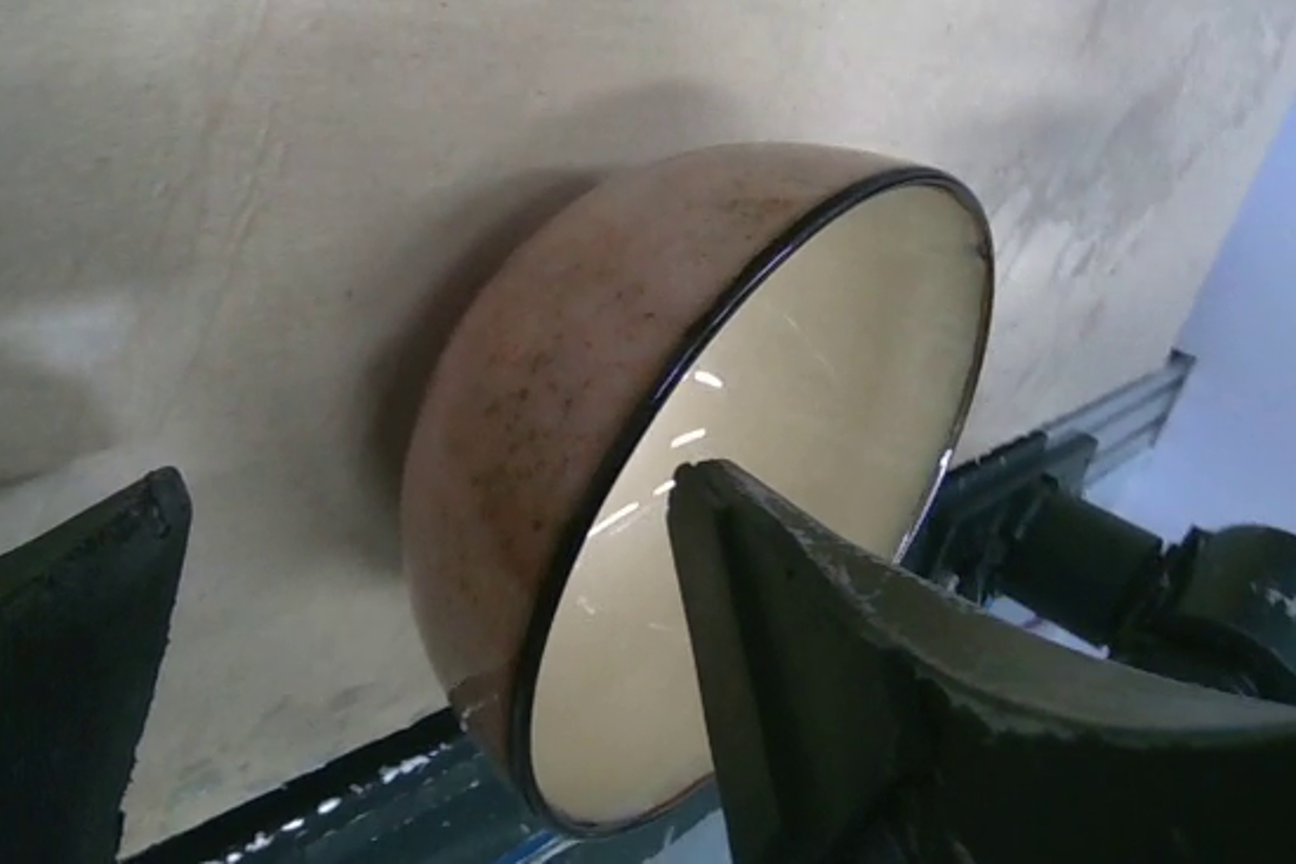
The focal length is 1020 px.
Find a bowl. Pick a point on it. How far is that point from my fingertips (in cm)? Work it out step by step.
Where the fingertips would meet: at (447, 480), depth ≈ 14.8 cm
Bowl: at (663, 311), depth ≈ 13.5 cm
Forward = object depth - fingertip depth = 13.5 - 14.8 = -1.3 cm
Right of the fingertips ≈ 2.9 cm
Down from the fingertips ≈ -2.5 cm
Distance = sqrt(forward^2 + right^2 + down^2) = sqrt((-1.3)^2 + 2.9^2 + (-2.5)^2) = 4.0 cm
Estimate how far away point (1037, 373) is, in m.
0.48
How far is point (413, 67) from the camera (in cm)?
16.5
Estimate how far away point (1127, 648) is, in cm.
44.4
